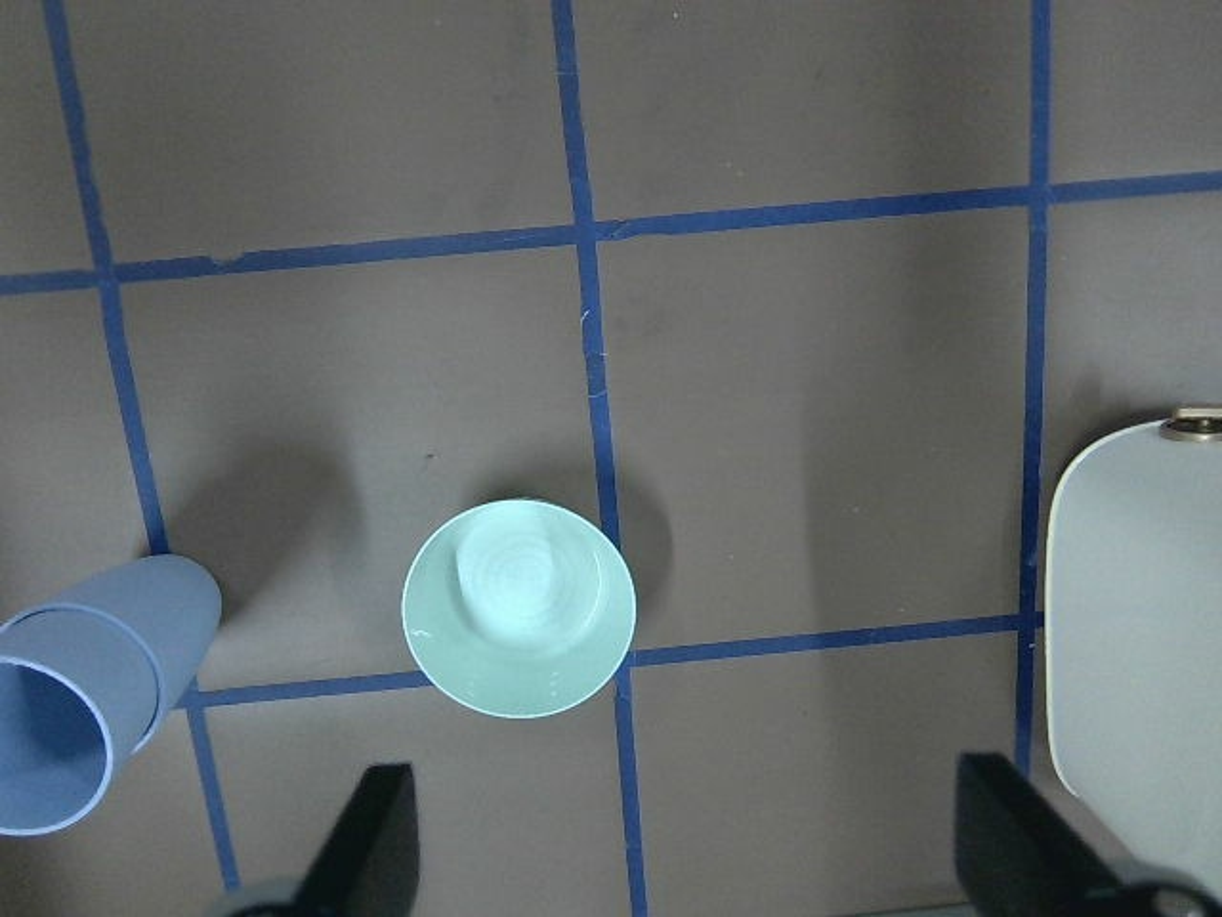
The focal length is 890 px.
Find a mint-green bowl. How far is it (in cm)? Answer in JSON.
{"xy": [520, 600], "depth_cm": 49.3}
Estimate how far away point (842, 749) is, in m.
0.53
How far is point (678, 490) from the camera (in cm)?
48.4
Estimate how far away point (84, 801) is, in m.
0.37
